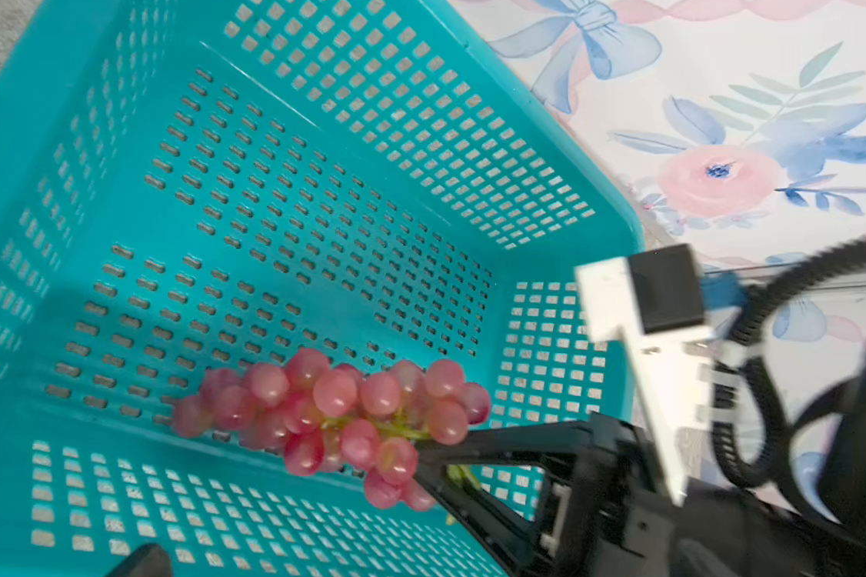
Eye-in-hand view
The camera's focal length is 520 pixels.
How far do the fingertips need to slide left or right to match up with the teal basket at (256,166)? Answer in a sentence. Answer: The lateral offset of the teal basket at (256,166) from the gripper fingertips is 3.7 in left.
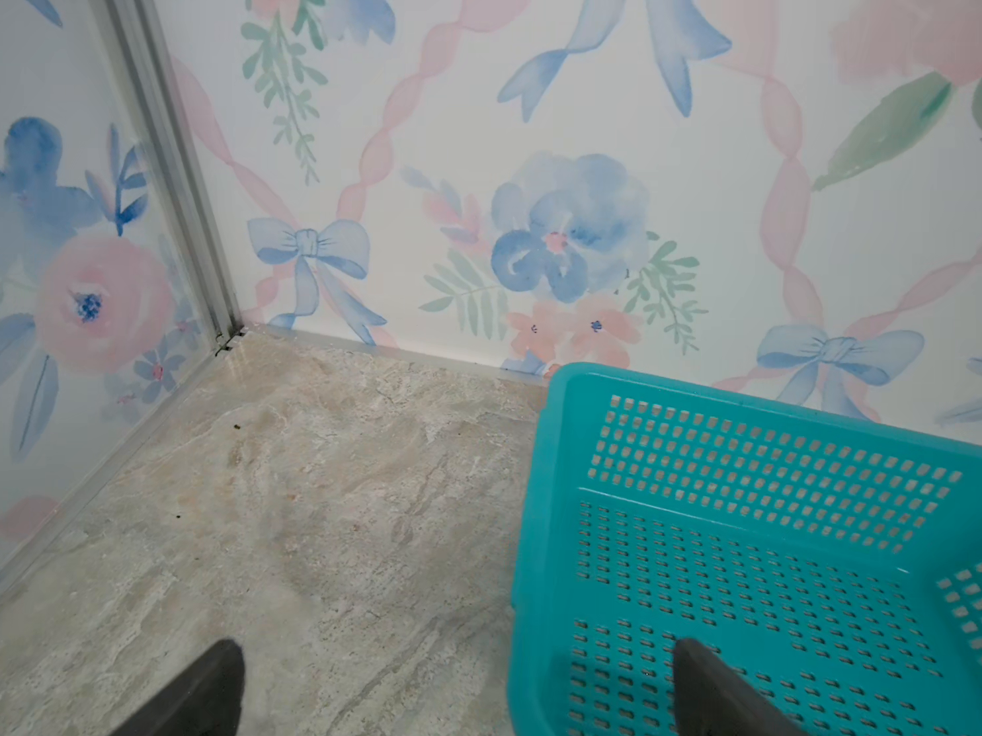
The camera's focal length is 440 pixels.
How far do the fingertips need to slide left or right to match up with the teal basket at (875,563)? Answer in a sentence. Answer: The lateral offset of the teal basket at (875,563) from the gripper fingertips is 13.3 in right.
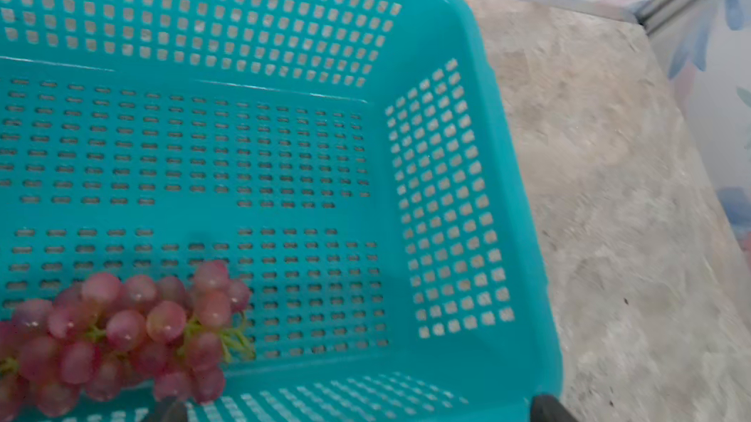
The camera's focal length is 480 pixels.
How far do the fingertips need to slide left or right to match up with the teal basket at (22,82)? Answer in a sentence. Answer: The lateral offset of the teal basket at (22,82) from the gripper fingertips is 8.2 in left.
